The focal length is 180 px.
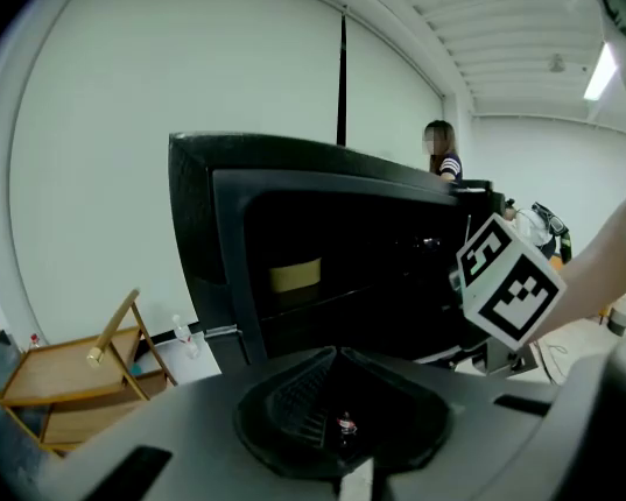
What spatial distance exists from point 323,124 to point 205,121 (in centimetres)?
65.1

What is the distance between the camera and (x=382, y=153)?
48.48 inches

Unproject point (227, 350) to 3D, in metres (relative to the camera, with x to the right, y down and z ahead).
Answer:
(-0.059, 0.066, 0.105)

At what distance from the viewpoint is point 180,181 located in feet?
0.247

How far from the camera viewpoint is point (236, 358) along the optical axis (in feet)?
0.382

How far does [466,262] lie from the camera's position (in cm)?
12.7

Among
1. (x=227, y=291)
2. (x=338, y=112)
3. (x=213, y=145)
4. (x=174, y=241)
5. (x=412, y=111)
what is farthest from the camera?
(x=412, y=111)

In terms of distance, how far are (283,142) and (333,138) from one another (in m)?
1.141

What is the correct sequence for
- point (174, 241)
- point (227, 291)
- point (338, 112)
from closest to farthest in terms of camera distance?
point (227, 291) → point (174, 241) → point (338, 112)

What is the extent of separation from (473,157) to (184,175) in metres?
3.684

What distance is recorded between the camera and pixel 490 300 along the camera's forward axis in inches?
3.25

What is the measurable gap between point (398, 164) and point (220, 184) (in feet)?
0.453

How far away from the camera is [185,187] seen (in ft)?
0.255

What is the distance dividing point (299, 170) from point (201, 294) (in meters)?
0.092

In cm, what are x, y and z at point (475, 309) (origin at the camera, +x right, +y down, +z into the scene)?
(11.1, 4.0, 8.8)

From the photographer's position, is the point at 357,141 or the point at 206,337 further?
the point at 357,141

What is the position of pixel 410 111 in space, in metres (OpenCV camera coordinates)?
(0.916, -1.409, 1.331)

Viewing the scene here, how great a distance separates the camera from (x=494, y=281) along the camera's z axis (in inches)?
3.25

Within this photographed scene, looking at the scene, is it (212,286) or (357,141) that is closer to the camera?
(212,286)

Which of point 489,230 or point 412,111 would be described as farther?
point 412,111

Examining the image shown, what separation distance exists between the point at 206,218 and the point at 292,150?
60 mm

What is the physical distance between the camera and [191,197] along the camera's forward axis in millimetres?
80

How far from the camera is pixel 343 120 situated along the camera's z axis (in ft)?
3.288
